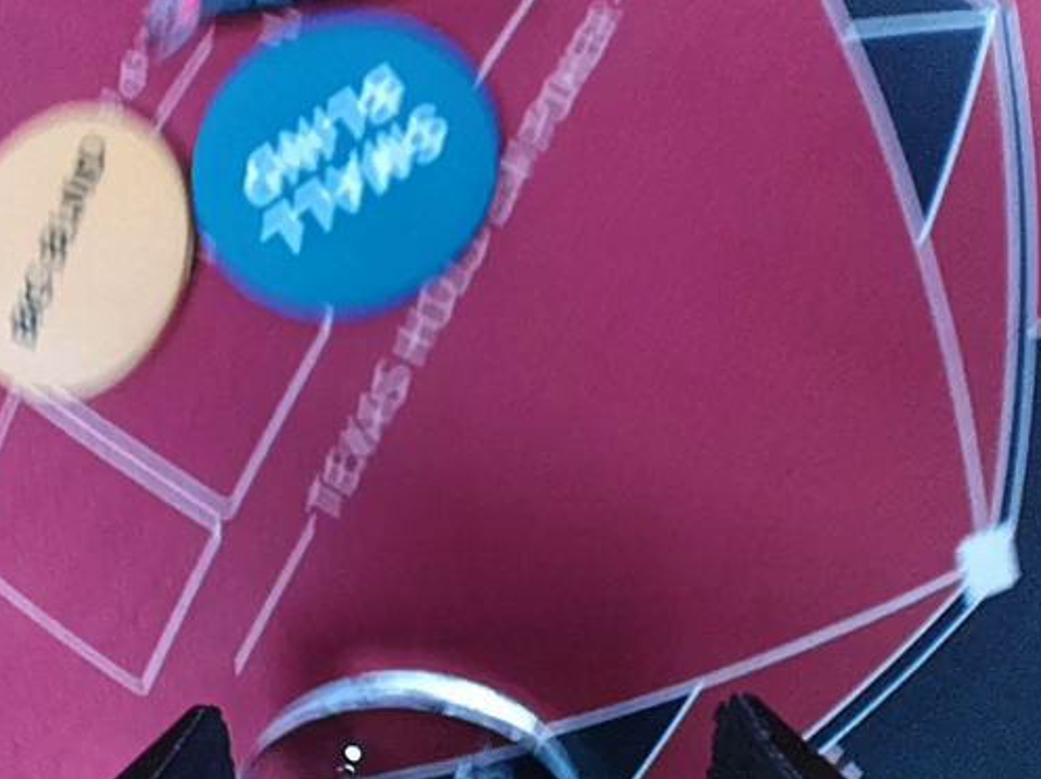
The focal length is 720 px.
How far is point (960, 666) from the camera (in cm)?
10.7
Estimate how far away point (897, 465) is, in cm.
10.8
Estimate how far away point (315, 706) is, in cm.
10.5
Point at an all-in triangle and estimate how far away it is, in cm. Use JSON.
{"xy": [928, 72], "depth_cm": 10.9}
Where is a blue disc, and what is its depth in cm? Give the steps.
Pixel: (346, 149)
Endpoints: (212, 241), (485, 90)
Size in the image = √((485 - 212)² + (241 - 90)²) = 312 px
Actual size ≈ 4.9 cm
Depth = focal length × actual size / size in the image = 720 × 4.9 / 312 = 11.3 cm
